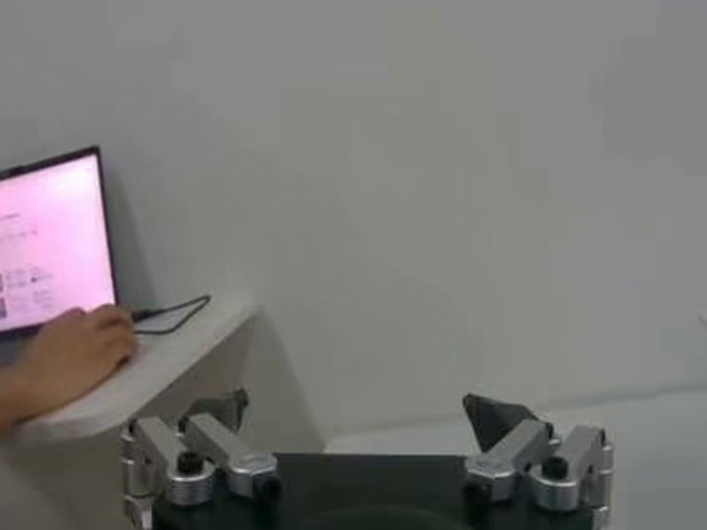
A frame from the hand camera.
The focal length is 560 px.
The estimated depth of the spot at pixel x=632, y=401 from the camera is 668 mm.
The image puts the spot at pixel x=529, y=199 at a depth of 675 mm.
The depth of the spot at pixel x=563, y=17 is 636 mm.
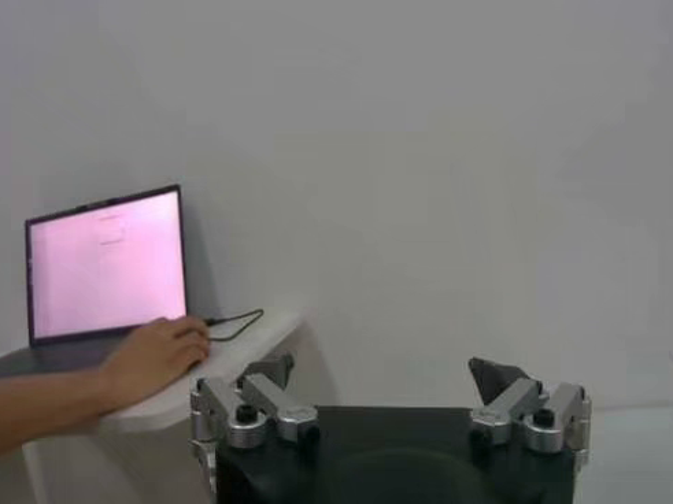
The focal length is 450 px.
The estimated depth of the spot at pixel x=15, y=328 from the camera is 1003 mm.
The image puts the spot at pixel x=511, y=277 at a depth of 660 mm.
The depth of the spot at pixel x=136, y=367 is 510 mm.
